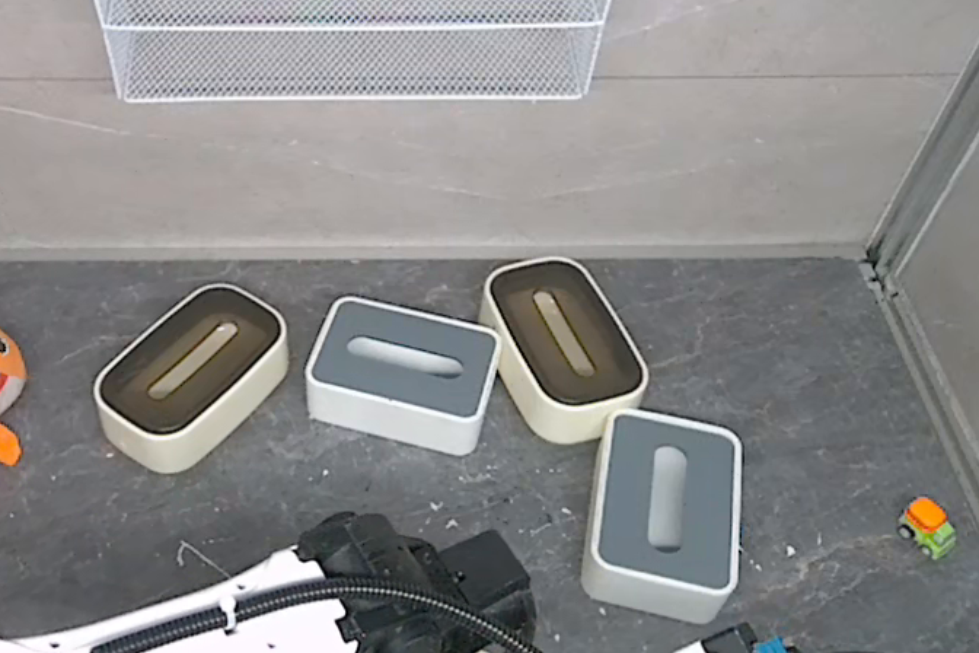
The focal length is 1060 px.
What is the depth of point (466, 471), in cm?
104.7
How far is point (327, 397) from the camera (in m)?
1.044
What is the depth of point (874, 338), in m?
1.164
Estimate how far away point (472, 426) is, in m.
1.036
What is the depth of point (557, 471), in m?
1.047
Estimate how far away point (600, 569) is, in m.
0.920
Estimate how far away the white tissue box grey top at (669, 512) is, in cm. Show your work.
Actual size ≈ 13.4 cm
Endpoints: (593, 501), (745, 524)
Size in the image = sqrt((745 - 593)^2 + (524 - 501)^2) = 154 px
Depth = focal length * actual size / size in the image = 1060 * 13.4 / 154 = 92.2 cm
